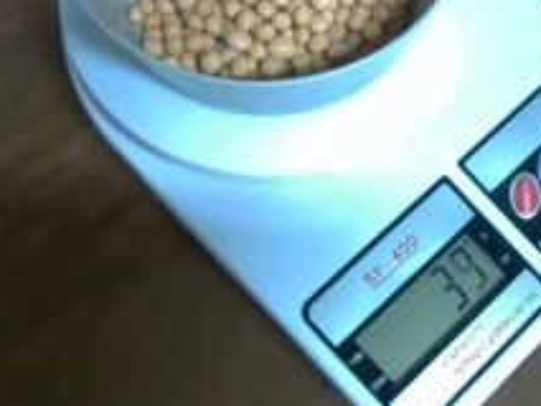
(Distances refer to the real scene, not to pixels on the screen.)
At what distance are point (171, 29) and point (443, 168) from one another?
0.099 m

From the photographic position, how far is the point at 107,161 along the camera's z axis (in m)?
0.307

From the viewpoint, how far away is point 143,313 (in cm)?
28.8

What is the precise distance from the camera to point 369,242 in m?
0.268

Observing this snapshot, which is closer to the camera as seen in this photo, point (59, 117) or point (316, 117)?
point (316, 117)

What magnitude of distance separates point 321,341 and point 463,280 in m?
0.051

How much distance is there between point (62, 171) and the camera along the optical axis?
30.7 centimetres

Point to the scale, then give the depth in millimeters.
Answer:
(521, 16), 291 millimeters

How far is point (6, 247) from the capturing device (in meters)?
0.299

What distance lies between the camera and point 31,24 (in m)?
0.329

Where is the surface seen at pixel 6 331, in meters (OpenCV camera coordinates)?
(-0.086, 0.043, 0.290)

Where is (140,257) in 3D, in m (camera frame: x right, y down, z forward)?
(-0.043, 0.019, 0.294)

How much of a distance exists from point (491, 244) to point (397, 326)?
42 millimetres

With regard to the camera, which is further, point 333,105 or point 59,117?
point 59,117

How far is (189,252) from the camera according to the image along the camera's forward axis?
0.964ft

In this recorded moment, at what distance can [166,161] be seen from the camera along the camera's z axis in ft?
0.928

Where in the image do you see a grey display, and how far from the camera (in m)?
(427, 300), 0.264 m

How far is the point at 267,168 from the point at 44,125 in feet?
0.304
